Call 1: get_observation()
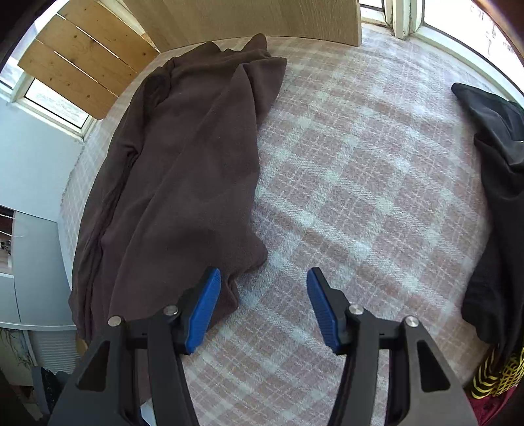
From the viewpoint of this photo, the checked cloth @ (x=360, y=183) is 12.0 cm away.
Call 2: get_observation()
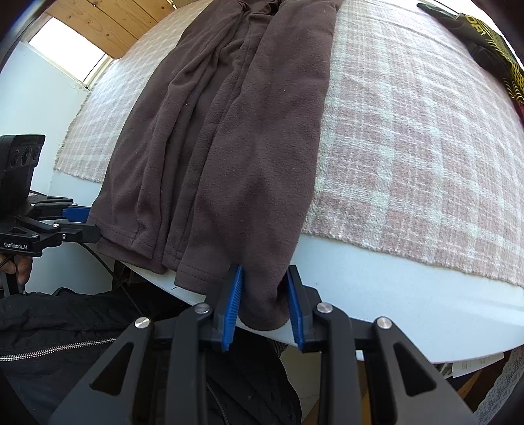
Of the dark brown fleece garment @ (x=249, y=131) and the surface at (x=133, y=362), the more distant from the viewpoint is the dark brown fleece garment @ (x=249, y=131).
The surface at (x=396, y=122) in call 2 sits 16.7 cm from the camera.
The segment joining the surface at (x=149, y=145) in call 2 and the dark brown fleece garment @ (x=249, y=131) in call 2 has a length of 13.1 cm.
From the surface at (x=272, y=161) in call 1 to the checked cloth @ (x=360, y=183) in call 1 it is 6.6 cm.
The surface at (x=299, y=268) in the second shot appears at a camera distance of 17.1 cm.
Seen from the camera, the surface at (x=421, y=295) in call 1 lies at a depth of 9.0 cm.
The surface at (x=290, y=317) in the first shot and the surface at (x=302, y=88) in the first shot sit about 18.5 cm from each other.
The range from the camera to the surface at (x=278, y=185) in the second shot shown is 14.1 cm.
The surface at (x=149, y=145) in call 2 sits 20.1 cm from the camera.
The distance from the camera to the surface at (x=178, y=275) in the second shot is 16.1 cm.
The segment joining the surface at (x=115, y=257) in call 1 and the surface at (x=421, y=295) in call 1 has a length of 28.4 cm.
